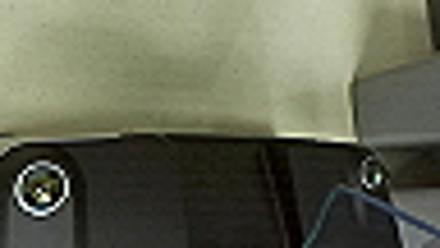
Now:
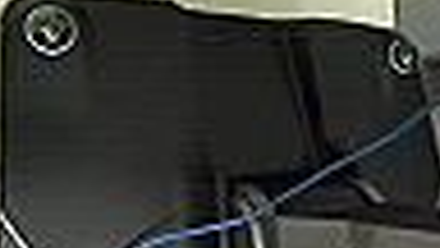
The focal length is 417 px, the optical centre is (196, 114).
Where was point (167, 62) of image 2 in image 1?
[158, 208]
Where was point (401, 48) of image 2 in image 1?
[372, 164]
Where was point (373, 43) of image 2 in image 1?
[346, 160]
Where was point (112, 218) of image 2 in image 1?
out of view
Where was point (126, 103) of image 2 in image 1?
out of view
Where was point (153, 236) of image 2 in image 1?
out of view
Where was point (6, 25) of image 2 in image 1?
out of view
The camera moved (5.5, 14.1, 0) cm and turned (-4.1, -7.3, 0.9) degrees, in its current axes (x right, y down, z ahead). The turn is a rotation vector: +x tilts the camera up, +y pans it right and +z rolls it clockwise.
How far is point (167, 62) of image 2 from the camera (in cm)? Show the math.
In image 1: (158, 208)
Lens distortion: small
With the camera's turn undone = (158, 208) rotated by (4.1, 7.3, -0.9) degrees = (213, 177)
Parallax in y = 177 - 62 = 115 px
Pixels from centre = 177 - 114 = 63 px
Depth = (focal length * move down - pixels from centre * move ahead) / parallax = (417 * 14.1 - 63 * 0) / 115 = (5879.7 - 0) / 115 = 5879.7 / 115 = 51.1 cm
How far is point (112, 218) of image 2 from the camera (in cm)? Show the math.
In image 1: out of view, so can't triangulate
Depth ~ 43.9 cm
